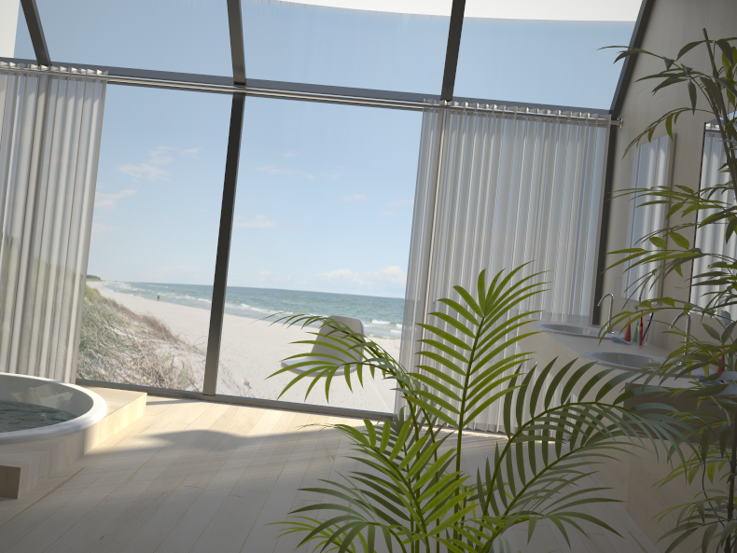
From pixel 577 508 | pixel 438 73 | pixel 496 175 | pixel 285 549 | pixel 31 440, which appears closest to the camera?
pixel 285 549

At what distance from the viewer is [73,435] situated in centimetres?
386

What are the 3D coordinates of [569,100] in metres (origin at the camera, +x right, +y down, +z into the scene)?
(3.68, -3.23, 15.01)

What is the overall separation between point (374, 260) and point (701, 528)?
12.7 metres

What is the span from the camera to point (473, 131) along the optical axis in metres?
5.23

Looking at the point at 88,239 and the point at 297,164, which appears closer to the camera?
the point at 88,239

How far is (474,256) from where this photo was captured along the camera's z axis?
5.32m

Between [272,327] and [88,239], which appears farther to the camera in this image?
[272,327]

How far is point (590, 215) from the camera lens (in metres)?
5.28

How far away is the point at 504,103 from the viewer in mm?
5365

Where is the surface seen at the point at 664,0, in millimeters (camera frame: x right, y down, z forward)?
(1638, -1526, 4506)

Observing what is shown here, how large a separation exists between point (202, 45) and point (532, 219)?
1140cm

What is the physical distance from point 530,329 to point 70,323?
2.93 meters

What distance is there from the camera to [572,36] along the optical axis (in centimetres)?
1497

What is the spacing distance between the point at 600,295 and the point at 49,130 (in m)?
3.77

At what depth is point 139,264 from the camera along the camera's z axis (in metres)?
15.1

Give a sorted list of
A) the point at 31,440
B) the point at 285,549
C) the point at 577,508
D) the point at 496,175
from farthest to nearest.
1. the point at 496,175
2. the point at 577,508
3. the point at 31,440
4. the point at 285,549

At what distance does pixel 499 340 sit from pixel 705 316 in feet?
6.10

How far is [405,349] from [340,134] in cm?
1080

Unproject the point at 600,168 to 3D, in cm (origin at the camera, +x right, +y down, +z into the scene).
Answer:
(147, -69, 525)

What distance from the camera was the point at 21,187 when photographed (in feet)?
17.7

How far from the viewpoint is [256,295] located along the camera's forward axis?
15.7 meters

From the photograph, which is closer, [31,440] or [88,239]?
[31,440]
